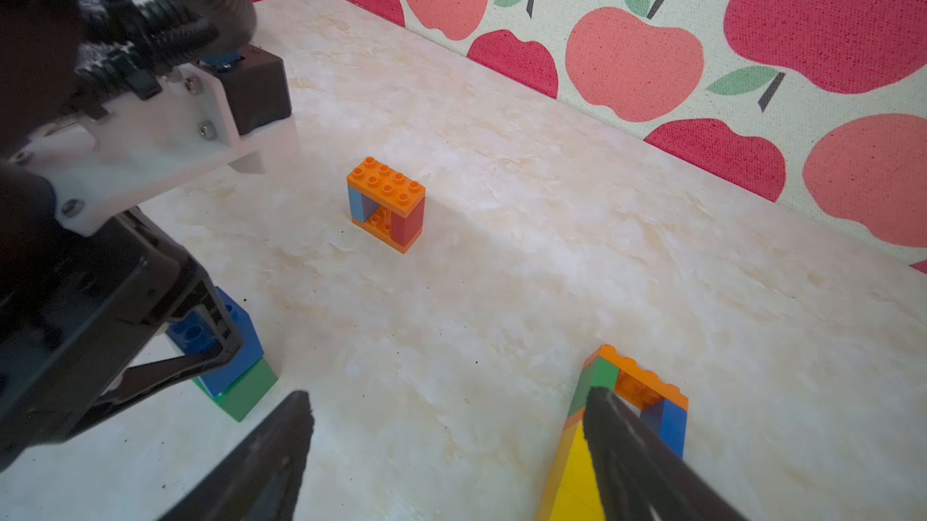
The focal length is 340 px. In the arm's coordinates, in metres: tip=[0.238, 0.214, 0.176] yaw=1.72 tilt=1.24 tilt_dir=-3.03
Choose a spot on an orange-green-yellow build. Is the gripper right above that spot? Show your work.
Orange-green-yellow build: at (573, 465)
Going straight down, the gripper lands at: (413, 499)
Error right in the picture: about 0.095 m
Error up in the picture: about 0.015 m
Picture right, in the arm's axes = (cos(yaw), sin(yaw)) = (cos(1.72), sin(1.72)) = (-0.149, 0.989)
Picture up, in the arm's axes = (-sin(yaw), cos(yaw)) = (-0.989, -0.149)
Move = error right * picture right + error up * picture up = 0.095 * (-0.149, 0.989) + 0.015 * (-0.989, -0.149) = (-0.029, 0.092) m
Goal = tip + move = (0.238, 0.214) + (-0.029, 0.092) = (0.209, 0.306) m
Distance to move = sqrt((-0.029)^2 + 0.092^2) = 0.096 m
Lined up (within 0.02 m)? 0.096 >= 0.02, so no
